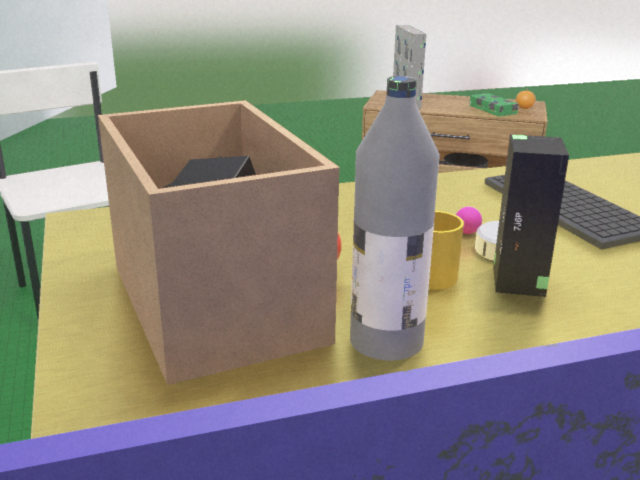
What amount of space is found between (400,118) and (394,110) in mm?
10

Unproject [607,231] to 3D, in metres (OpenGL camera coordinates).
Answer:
(0.442, 0.013, -1.119)

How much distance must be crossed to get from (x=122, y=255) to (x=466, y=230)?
1.699 feet

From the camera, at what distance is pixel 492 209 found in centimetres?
123.8

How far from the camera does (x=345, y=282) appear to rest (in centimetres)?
99.7

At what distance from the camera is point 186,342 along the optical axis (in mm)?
772

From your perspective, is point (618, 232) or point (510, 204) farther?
point (618, 232)

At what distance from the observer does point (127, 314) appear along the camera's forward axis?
914 mm

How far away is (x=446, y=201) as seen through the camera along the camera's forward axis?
4.161 ft

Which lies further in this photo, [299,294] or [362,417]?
[299,294]

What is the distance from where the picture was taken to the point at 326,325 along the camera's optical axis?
2.763ft

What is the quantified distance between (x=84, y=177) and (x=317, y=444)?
2538 mm

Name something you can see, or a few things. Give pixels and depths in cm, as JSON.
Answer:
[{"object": "ball", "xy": [470, 219], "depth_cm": 112.0}]

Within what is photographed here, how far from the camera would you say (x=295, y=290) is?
80.4 cm

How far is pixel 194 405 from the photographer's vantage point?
752 mm

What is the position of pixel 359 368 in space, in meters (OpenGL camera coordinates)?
(0.044, -0.144, -0.815)

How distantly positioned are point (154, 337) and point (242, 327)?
102 mm

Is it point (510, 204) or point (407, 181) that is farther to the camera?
point (510, 204)
